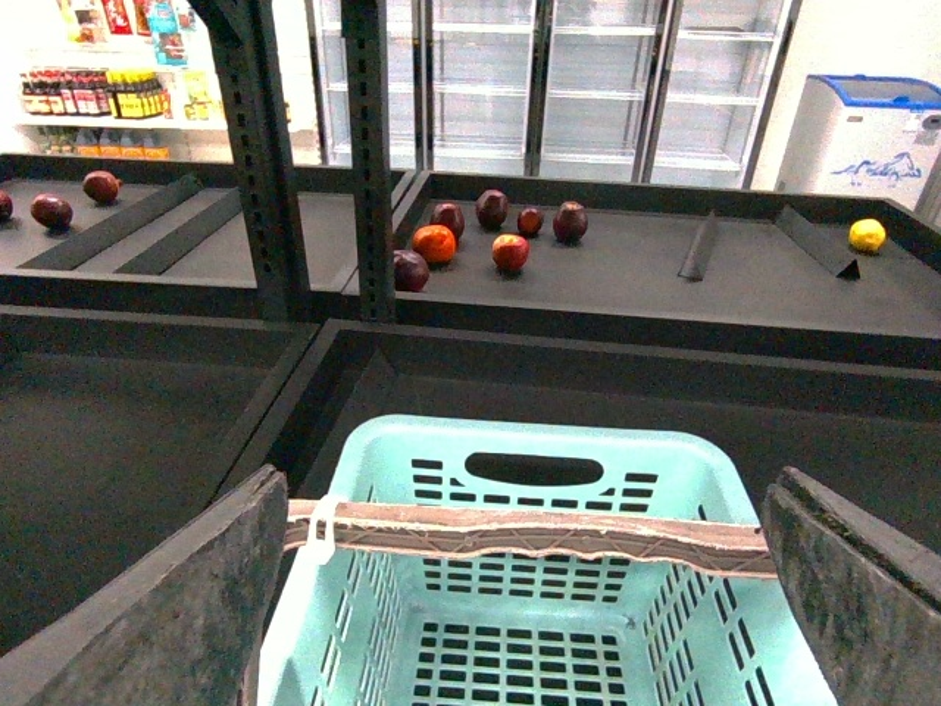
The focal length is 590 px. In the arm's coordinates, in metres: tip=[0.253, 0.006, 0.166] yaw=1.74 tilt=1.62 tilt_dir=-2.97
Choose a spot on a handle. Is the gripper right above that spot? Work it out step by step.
Handle: pixel (530, 533)
Going straight down, the gripper lands: below the picture
Error right in the picture: about 0.016 m
Error up in the picture: about 0.084 m
Picture right, in the arm's axes = (cos(yaw), sin(yaw)) = (cos(1.74), sin(1.74)) = (-0.168, 0.986)
Picture up, in the arm's axes = (-sin(yaw), cos(yaw)) = (-0.986, -0.168)
Move = error right * picture right + error up * picture up = 0.016 * (-0.168, 0.986) + 0.084 * (-0.986, -0.168) = (-0.086, 0.002) m
Target = tip + move = (0.253, 0.006) + (-0.086, 0.002) = (0.167, 0.008) m
Length of the move = sqrt((-0.086)^2 + 0.002^2) = 0.086 m
Lined up (within 0.02 m)? 0.086 >= 0.02, so no
